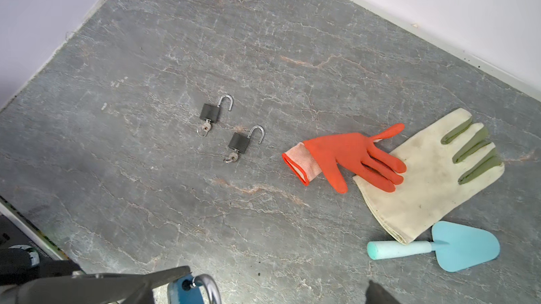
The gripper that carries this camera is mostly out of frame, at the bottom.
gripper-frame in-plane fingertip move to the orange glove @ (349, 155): right: 16 cm, then down: 7 cm
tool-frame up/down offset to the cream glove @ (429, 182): down: 11 cm
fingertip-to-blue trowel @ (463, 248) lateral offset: right: 33 cm
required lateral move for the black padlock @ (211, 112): left
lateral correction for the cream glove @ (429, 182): right
